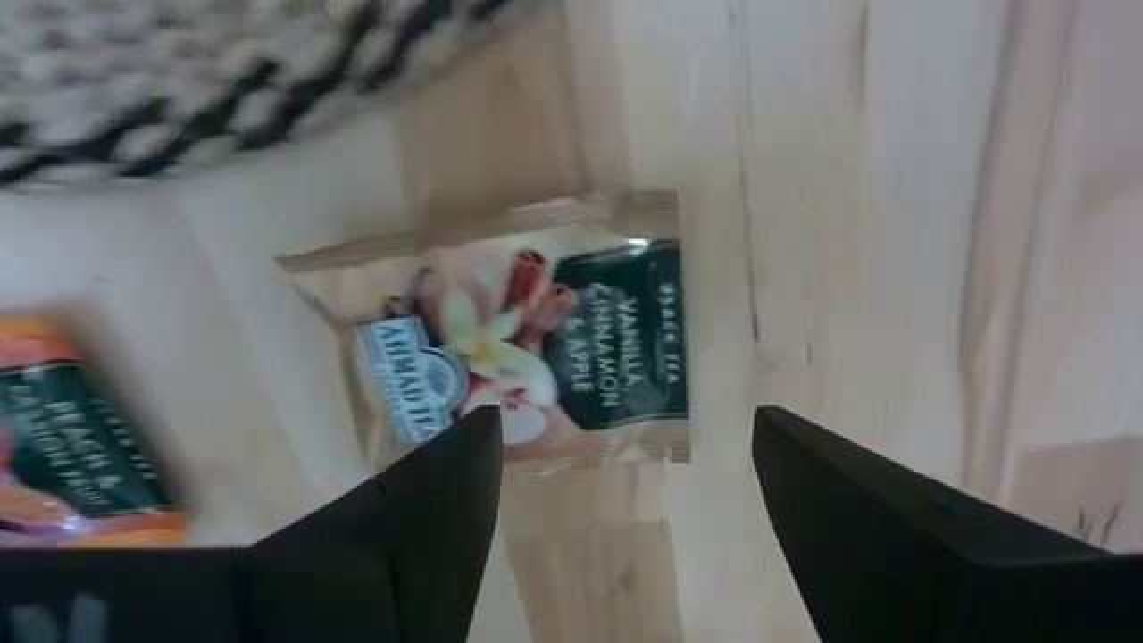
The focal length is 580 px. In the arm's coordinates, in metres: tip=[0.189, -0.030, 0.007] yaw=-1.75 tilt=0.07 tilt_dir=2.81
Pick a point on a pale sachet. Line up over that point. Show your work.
Pale sachet: pixel (527, 340)
Going straight down, the gripper lands at: (623, 372)
Offset right in the image ≈ -0.021 m
Offset up in the image ≈ 0.007 m
Image right, in the arm's axes = (cos(yaw), sin(yaw)) = (cos(-1.75), sin(-1.75)) = (-0.178, -0.984)
Image up, in the arm's axes = (-sin(yaw), cos(yaw)) = (0.984, -0.178)
Move = offset right × image right + offset up × image up = -0.021 × (-0.178, -0.984) + 0.007 × (0.984, -0.178) = (0.011, 0.019) m
Target = tip + move = (0.189, -0.030) + (0.011, 0.019) = (0.200, -0.011) m
Length of the move = √(0.011² + 0.019²) = 0.022 m
Already lined up (within 0.02 m)? 0.022 ≥ 0.02, so no
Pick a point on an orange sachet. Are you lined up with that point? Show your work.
Orange sachet: pixel (72, 454)
Going straight down, the gripper lands at: (623, 372)
Offset right in the image ≈ -0.126 m
Offset up in the image ≈ -0.021 m
Image right, in the arm's axes = (cos(yaw), sin(yaw)) = (cos(-1.75), sin(-1.75)) = (-0.178, -0.984)
Image up, in the arm's axes = (-sin(yaw), cos(yaw)) = (0.984, -0.178)
Move = offset right × image right + offset up × image up = -0.126 × (-0.178, -0.984) + (-0.021) × (0.984, -0.178) = (0.002, 0.128) m
Target = tip + move = (0.189, -0.030) + (0.002, 0.128) = (0.191, 0.098) m
Length of the move = √(0.002² + 0.128²) = 0.128 m
Lined up (within 0.02 m)? 0.128 ≥ 0.02, so no
